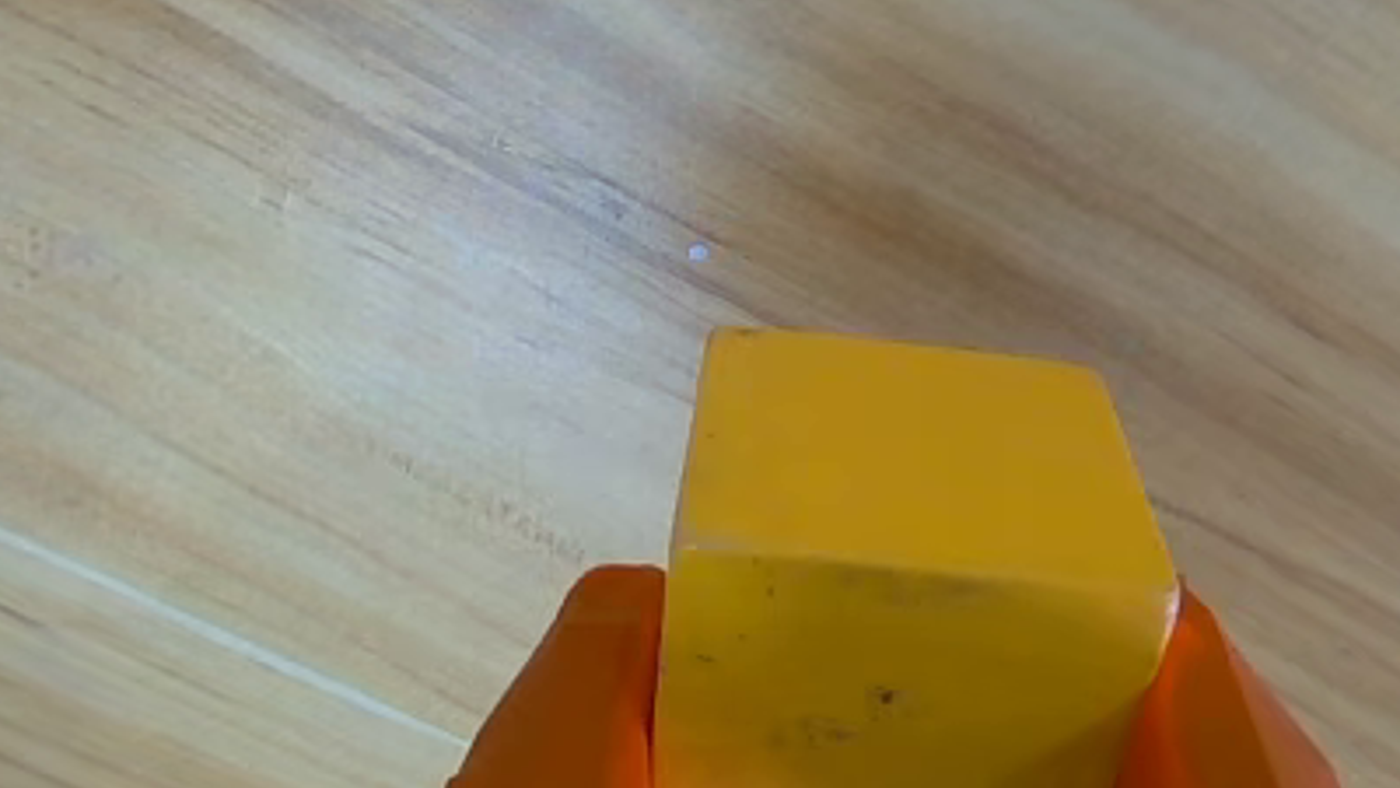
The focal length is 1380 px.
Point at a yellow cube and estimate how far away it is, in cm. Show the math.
Location: (922, 579)
Endpoints: (668, 606), (1158, 665)
Size in pixels = sqrt((1158 - 668)^2 + (665 - 606)^2) = 494 px
Actual size: about 4.4 cm
Depth = focal length * actual size / size in pixels = 1380 * 4.4 / 494 = 12.3 cm
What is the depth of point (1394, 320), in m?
0.221
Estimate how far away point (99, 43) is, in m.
0.199
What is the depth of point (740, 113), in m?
0.205
